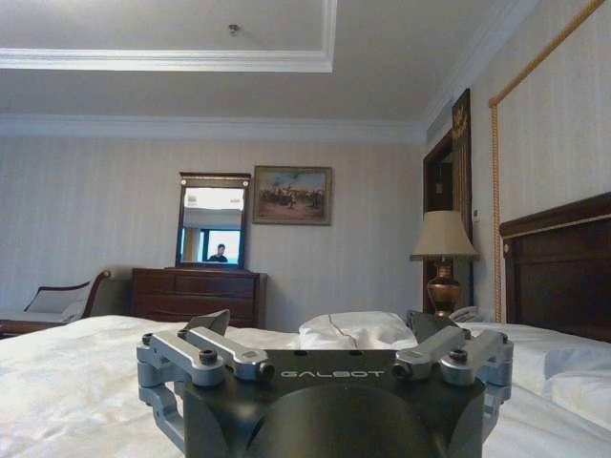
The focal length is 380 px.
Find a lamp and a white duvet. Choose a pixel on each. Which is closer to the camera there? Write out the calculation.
Lamp: at (444, 239), depth: about 228.8 cm
White duvet: at (69, 382), depth: about 78.6 cm
Compare the depths: 78.6 < 228.8
Closer: white duvet
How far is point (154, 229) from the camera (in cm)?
381.8
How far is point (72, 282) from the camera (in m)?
3.779
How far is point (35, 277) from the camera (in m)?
3.797
